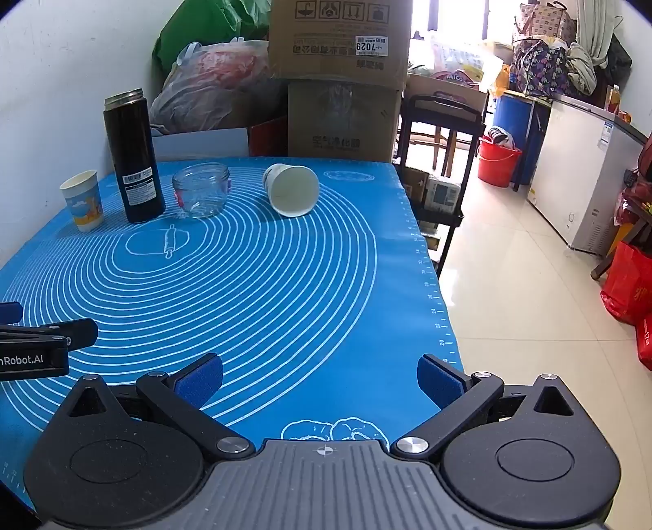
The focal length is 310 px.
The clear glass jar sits thirty-seven centimetres from the camera.
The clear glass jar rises six centimetres from the table.
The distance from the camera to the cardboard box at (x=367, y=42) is forty-one centimetres.
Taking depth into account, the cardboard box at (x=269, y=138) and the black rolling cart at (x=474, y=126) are forty-nine centimetres apart.
